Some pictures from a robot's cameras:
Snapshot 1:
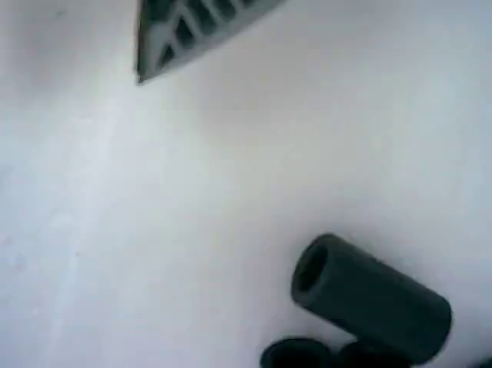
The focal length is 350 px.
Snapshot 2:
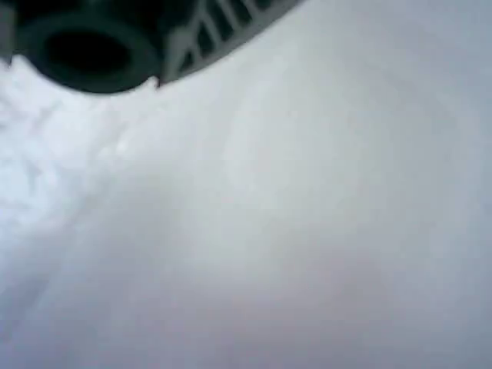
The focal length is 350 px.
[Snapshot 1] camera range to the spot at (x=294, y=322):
15.6 centimeters
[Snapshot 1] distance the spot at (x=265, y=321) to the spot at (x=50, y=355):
9.4 centimeters
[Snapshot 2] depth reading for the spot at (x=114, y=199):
18.2 centimeters
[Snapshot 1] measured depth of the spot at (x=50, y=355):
15.0 centimeters
